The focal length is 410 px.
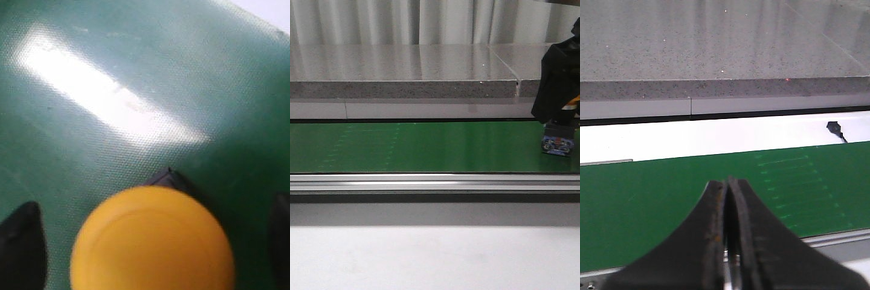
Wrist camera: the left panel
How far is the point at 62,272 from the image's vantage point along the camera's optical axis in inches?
6.78

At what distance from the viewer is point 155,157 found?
170mm

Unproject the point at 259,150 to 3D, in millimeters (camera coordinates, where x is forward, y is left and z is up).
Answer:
(165, -45, -2)

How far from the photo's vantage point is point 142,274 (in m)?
0.090

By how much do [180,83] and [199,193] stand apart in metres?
0.045

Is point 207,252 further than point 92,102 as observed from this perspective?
No

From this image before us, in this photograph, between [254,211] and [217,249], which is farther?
[254,211]

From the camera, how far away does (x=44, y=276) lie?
4.47 inches

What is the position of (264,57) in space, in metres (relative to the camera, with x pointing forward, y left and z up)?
(0.166, -0.048, 0.035)

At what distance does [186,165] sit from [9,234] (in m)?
0.088

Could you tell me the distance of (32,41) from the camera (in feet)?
0.578

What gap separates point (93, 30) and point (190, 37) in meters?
0.041

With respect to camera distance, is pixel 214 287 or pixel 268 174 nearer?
pixel 214 287

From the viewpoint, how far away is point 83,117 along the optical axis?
0.173 metres

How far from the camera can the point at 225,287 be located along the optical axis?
91 mm

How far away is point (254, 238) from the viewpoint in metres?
0.165

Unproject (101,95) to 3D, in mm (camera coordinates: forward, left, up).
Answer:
(173, 18, 21)

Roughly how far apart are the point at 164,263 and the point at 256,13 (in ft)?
0.624

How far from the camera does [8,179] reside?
0.175 meters

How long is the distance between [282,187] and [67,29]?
10.9 cm

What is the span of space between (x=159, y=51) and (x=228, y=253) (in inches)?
3.90
